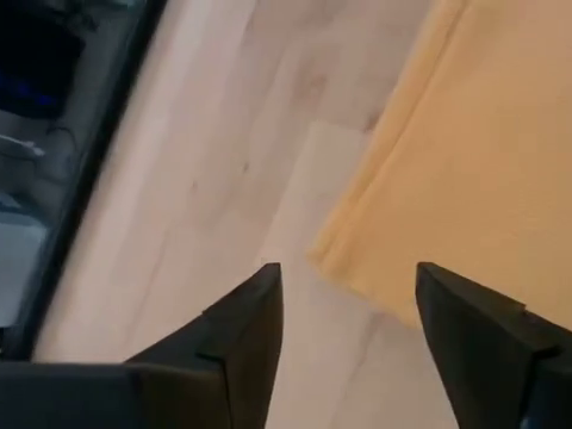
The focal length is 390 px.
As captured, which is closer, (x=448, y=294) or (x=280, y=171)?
(x=448, y=294)

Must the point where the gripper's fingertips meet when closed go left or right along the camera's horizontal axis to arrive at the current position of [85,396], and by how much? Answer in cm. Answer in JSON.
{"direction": "left", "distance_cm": 3.6}

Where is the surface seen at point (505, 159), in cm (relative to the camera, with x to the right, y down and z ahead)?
(12.0, -3.0, 20.2)

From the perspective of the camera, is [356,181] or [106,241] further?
[106,241]

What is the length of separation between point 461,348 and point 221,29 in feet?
1.10

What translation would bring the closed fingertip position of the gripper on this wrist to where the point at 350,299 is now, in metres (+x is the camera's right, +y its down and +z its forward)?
(0.023, 0.032, 0.127)

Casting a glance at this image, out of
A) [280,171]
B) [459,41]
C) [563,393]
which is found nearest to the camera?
[563,393]

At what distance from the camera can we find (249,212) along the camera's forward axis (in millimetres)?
288

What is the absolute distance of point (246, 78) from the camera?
12.31 inches

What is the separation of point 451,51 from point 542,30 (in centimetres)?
4.8

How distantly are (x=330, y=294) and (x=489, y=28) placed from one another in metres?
0.19

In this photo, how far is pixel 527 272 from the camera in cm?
18.8

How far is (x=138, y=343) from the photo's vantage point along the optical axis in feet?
1.07

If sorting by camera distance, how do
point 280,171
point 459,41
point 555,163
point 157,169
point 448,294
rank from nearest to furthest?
point 448,294 → point 555,163 → point 459,41 → point 280,171 → point 157,169

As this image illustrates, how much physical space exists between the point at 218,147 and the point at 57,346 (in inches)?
10.12

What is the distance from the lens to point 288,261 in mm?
264

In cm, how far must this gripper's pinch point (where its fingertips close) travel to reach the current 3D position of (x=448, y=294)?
3.3

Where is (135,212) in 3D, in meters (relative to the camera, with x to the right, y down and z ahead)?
(-0.135, -0.001, 0.358)

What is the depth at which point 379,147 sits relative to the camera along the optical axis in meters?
0.24

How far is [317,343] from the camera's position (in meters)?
0.24

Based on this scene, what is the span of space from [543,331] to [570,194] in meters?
0.16

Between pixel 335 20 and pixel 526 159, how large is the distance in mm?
164

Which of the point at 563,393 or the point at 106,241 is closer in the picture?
the point at 563,393

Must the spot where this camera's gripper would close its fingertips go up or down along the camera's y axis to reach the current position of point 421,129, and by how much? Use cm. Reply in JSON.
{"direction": "up", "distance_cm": 7.2}

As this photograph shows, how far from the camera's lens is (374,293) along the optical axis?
0.750 ft

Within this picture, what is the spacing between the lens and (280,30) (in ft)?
0.99

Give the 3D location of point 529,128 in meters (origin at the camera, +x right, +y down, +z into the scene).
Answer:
(0.131, -0.046, 0.198)
